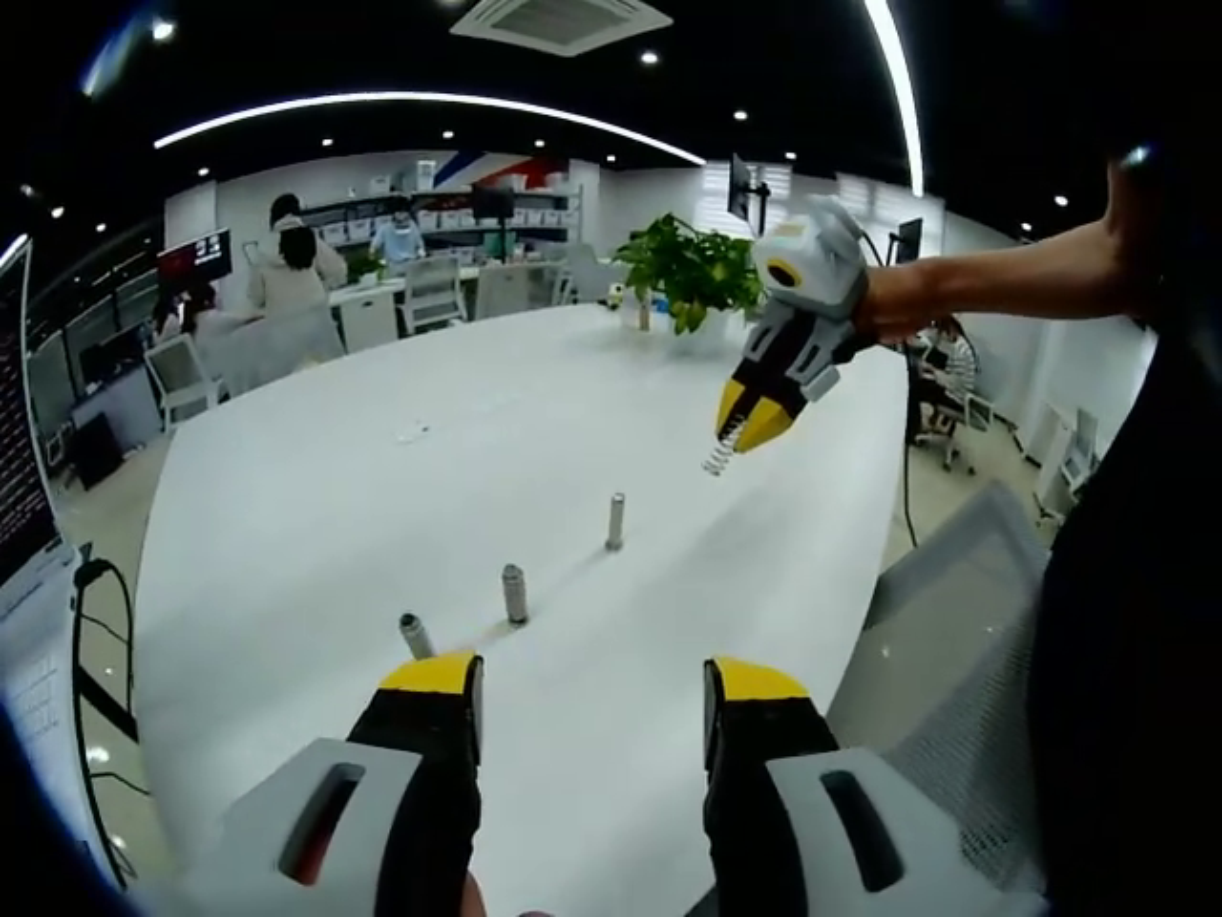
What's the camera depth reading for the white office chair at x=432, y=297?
105.7 inches
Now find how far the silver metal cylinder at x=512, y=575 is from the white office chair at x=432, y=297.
121.1 inches
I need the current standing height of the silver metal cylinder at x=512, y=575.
2.1 inches
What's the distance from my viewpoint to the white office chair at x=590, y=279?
71.4 inches
